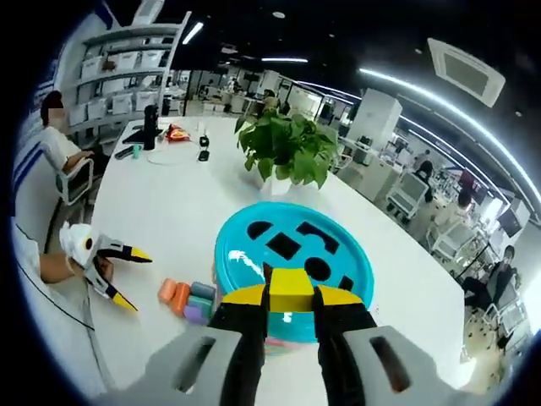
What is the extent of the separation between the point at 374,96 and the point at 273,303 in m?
5.426

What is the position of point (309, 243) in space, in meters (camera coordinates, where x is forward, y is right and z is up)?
(0.233, 0.032, -0.048)

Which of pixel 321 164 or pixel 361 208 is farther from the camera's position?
pixel 361 208

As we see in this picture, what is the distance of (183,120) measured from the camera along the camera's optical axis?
1169mm

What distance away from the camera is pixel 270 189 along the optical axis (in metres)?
0.649

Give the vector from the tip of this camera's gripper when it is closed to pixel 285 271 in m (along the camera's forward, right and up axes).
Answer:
(0.013, -0.012, 0.002)

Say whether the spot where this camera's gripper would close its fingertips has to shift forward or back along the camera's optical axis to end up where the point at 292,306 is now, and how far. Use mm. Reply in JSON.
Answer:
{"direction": "back", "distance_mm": 27}

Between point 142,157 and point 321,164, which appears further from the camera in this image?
point 142,157

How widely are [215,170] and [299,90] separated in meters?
5.993

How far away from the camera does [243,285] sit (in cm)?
15.4

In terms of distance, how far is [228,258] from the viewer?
172mm

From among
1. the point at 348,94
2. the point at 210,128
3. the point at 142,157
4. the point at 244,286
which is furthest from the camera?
the point at 348,94

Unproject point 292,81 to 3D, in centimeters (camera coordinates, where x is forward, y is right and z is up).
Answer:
(507.3, 25.4, 437.9)

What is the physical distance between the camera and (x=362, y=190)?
3.238 metres

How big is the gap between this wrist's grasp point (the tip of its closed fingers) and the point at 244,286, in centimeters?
6.0

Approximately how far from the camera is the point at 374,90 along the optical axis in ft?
12.223

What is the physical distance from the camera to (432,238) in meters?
1.710

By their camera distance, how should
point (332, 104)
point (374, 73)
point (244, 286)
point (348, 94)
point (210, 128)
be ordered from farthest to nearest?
point (332, 104) → point (348, 94) → point (374, 73) → point (210, 128) → point (244, 286)

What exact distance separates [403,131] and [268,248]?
236.56 inches

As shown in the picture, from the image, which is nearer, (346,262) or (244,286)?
(244,286)

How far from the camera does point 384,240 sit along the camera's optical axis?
65.0 centimetres

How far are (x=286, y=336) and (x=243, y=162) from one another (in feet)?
2.591

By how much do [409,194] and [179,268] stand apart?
9.052ft

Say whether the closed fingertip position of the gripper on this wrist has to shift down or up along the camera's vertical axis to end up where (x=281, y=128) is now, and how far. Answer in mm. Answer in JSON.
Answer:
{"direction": "up", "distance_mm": 278}

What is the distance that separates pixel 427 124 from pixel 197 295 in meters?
6.151

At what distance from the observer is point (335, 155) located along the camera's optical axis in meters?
0.567

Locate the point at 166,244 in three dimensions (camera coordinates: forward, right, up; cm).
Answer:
(35.1, -28.5, -8.8)
